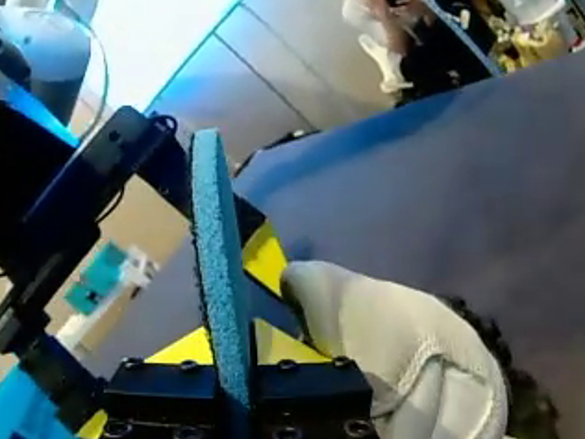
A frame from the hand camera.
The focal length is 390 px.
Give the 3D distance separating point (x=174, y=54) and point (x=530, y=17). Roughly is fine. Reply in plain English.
1.7 m or so.

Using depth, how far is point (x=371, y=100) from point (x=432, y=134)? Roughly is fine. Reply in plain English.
Around 1.8 m, point to point.

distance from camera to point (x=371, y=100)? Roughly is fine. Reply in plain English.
Somewhere near 2.1 m.

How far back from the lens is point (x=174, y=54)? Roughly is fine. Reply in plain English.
1.7 m.

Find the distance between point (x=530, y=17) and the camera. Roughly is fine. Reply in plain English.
About 1.4 m.

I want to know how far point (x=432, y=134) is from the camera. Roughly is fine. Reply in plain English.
About 0.4 m from the camera.

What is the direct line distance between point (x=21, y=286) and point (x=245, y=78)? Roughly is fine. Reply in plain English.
It comes to 2.0 m.

